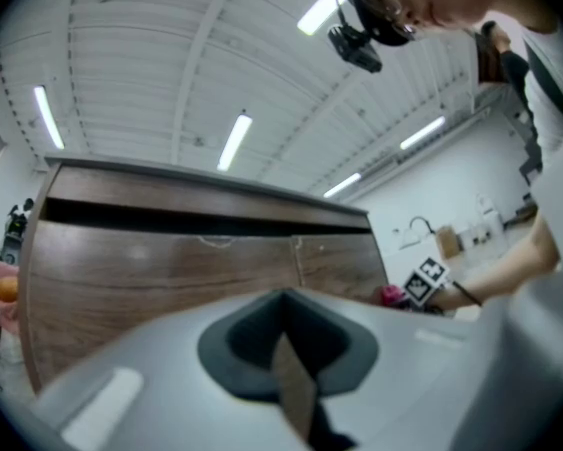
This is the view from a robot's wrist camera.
- Compared with point (233, 124), is point (380, 284) closer to the camera? (Y/N)
= Y.
- In this image, which is closer: point (181, 111) or point (301, 245)?
= point (301, 245)
- How far does the camera sit from point (170, 258) in millimeters? Leave out the unit.
= 144
- I wonder if point (230, 148) is further away from the camera than point (369, 255). (Y/N)
= Y.
